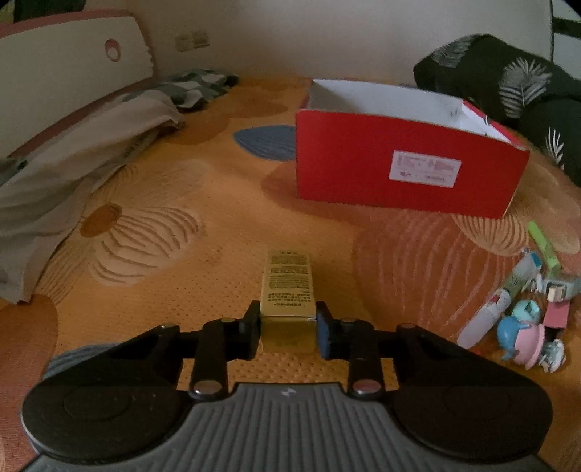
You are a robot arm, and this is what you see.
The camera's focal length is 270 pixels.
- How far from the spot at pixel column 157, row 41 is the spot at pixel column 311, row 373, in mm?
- 1511mm
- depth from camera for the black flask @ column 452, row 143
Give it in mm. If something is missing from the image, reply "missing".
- missing
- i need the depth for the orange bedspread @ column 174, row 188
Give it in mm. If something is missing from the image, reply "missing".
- 357mm
